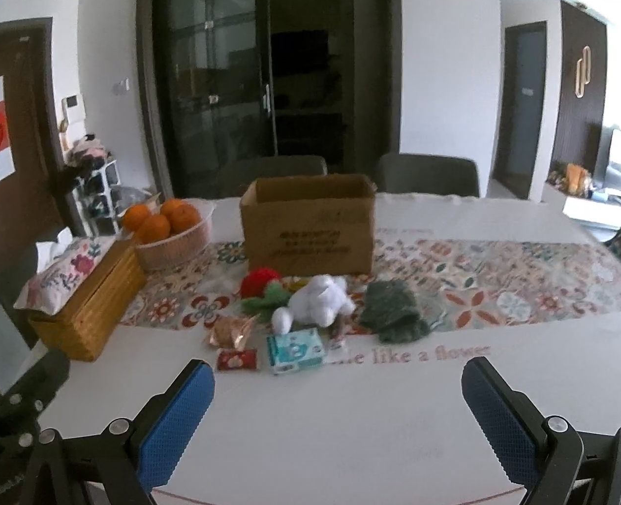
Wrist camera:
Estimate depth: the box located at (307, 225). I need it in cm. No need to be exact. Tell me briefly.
Close to 52 cm.
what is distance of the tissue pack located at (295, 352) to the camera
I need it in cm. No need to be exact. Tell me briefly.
39 cm, roughly.
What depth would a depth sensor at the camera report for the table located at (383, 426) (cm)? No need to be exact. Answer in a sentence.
Its depth is about 31 cm.
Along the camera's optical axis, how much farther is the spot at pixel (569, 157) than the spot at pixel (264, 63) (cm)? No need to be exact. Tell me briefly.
Around 55 cm deeper.
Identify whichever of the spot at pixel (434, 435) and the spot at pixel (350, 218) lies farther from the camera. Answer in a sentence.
The farther one is the spot at pixel (350, 218).
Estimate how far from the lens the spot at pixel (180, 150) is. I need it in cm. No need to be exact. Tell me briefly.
184 cm from the camera.
